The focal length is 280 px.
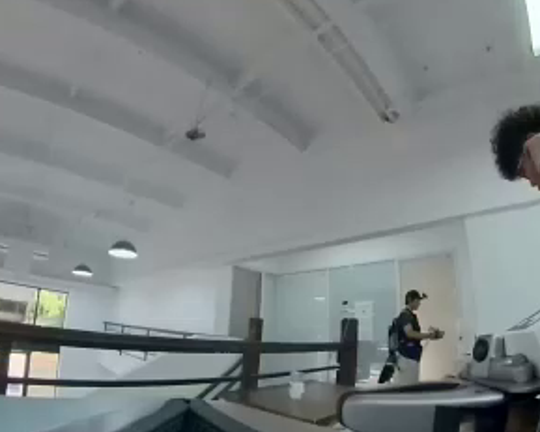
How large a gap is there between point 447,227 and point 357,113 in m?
1.777

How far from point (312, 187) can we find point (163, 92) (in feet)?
7.326

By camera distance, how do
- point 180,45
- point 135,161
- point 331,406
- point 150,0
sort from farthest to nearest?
point 135,161 > point 180,45 > point 150,0 > point 331,406

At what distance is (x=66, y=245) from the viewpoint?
18.549 feet

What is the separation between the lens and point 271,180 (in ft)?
14.008

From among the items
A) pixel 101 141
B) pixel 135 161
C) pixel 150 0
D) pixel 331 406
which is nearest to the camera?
pixel 331 406

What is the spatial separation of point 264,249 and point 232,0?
290.9 cm

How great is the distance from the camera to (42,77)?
2.648 meters

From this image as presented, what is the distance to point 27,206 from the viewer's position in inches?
182.03

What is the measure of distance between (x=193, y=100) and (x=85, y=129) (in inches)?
68.08

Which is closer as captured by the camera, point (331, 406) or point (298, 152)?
point (331, 406)

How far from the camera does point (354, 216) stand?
332.5 cm

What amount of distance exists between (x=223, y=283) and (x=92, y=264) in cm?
382.5

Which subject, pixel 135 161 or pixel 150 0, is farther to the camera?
pixel 135 161

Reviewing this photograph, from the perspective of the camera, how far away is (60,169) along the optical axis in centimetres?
386.5

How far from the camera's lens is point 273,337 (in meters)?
5.487

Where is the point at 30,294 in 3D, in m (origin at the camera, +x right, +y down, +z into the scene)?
(-5.314, 1.675, 4.685)

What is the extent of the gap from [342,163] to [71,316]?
21.359 feet

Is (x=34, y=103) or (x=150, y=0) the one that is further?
(x=34, y=103)

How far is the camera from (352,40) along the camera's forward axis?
2431 millimetres

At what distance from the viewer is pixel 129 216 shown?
5.570m

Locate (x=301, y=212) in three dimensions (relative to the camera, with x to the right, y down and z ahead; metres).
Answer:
(0.413, -0.050, 3.791)

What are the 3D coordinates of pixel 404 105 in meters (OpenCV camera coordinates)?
(1.506, -1.213, 3.129)
